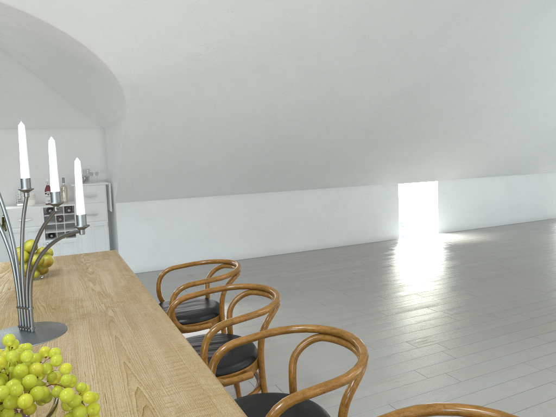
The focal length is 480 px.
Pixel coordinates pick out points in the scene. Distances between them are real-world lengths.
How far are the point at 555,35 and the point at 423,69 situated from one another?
167 cm

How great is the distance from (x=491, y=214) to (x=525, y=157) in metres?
1.16

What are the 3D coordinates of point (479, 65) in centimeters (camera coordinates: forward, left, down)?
(571, -239, -152)

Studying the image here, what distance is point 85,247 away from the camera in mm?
6028

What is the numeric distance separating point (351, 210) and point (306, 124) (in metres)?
2.20

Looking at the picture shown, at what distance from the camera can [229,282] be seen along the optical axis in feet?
9.54

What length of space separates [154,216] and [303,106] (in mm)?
2385

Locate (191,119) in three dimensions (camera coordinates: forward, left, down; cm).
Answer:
(505, 91, -78)

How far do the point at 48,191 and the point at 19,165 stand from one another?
0.56 metres

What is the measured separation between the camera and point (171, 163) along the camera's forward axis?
5595 mm

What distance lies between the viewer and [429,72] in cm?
554

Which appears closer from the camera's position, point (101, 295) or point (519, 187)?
point (101, 295)

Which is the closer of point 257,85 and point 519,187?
point 257,85

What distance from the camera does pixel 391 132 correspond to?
253 inches

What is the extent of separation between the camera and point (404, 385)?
114 inches

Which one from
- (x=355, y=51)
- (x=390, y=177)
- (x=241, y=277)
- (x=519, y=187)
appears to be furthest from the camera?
(x=519, y=187)

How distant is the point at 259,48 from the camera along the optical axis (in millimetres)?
4477

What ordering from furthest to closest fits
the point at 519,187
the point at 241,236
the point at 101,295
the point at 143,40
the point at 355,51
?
the point at 519,187
the point at 241,236
the point at 355,51
the point at 143,40
the point at 101,295

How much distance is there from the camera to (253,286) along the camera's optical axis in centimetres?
255

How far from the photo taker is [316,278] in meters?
5.49

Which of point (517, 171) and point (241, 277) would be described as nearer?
point (241, 277)

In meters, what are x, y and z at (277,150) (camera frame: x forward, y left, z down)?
(6.00, 0.00, -0.54)

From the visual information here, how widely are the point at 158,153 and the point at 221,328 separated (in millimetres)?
3633
